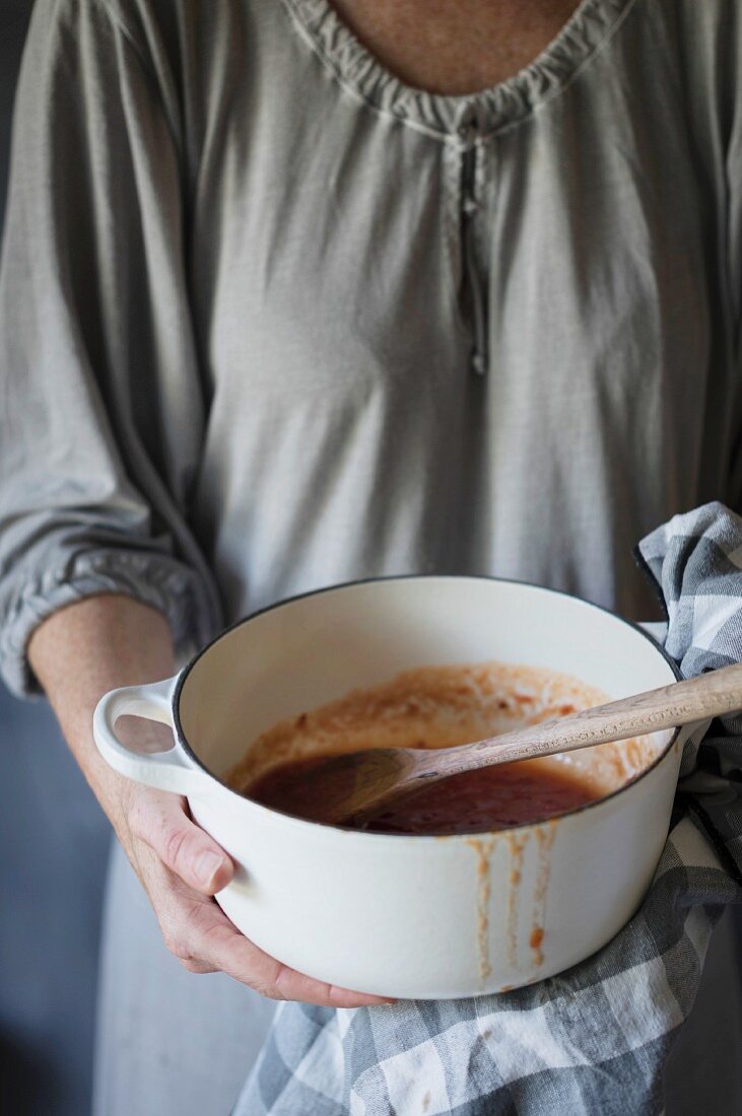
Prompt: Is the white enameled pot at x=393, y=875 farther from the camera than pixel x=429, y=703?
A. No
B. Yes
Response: A

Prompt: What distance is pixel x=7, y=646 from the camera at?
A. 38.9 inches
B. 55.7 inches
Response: A

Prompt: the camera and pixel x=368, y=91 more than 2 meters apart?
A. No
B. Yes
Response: A

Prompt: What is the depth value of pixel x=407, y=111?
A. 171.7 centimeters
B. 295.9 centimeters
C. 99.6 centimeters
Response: C

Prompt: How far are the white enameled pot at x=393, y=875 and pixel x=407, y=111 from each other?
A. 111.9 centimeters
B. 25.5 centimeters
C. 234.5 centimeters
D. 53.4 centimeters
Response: D

